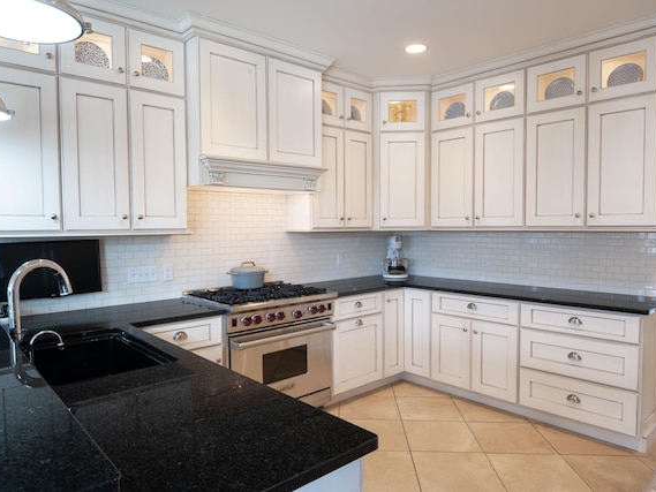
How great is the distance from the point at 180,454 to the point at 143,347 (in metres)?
1.08

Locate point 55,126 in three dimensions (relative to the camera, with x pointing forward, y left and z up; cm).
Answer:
(238, 143, 63)

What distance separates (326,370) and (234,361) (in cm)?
84

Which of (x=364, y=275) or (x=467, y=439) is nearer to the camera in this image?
(x=467, y=439)

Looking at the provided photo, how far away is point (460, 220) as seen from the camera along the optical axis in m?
3.84

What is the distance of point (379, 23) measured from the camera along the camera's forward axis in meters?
2.89

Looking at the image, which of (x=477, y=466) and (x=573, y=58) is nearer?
(x=477, y=466)

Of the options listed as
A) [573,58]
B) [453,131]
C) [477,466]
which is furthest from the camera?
[453,131]

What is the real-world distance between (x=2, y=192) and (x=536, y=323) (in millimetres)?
3295

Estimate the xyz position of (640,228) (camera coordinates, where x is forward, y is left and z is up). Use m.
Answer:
(2.94, -1.98, 0.11)

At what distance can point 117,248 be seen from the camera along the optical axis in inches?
115

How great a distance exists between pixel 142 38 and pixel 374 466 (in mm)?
2876

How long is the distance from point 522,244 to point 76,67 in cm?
342

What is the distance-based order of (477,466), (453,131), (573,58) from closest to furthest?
(477,466) → (573,58) → (453,131)

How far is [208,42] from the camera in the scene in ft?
9.35

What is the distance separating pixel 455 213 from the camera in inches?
152

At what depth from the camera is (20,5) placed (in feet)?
3.58

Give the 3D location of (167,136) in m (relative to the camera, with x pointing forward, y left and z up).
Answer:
(2.80, 0.99, 0.67)

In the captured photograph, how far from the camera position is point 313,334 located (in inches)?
128

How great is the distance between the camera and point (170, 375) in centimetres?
148

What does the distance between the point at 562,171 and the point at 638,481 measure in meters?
1.95

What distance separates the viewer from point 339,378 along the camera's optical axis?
3.51m
